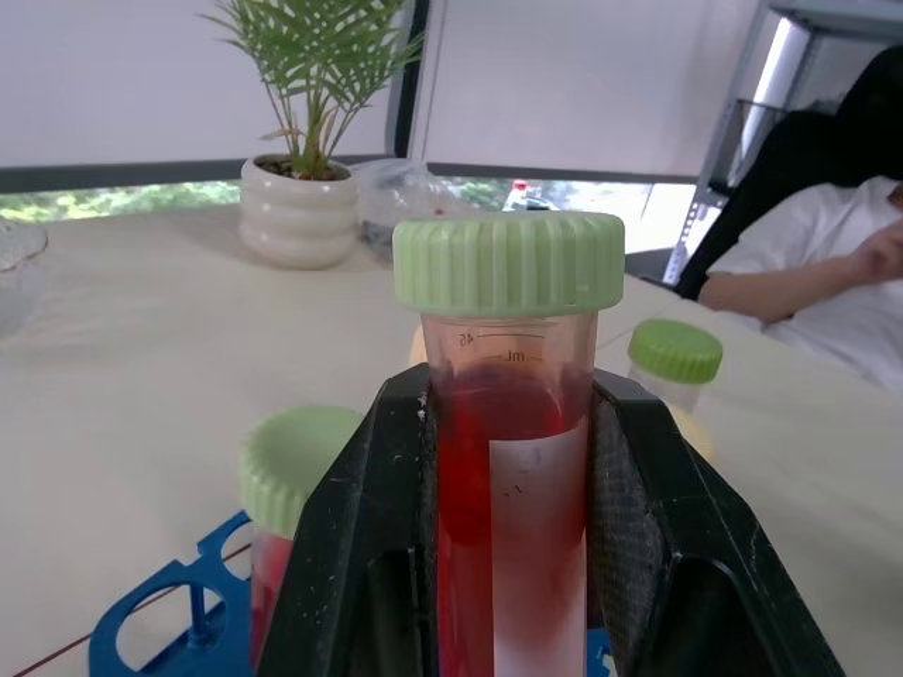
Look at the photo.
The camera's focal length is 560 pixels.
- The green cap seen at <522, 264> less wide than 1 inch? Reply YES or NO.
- YES.
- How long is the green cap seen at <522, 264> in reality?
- 31 millimetres.
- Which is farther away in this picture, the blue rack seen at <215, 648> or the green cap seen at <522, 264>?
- The blue rack.
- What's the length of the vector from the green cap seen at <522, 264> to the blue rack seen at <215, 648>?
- 141 millimetres.
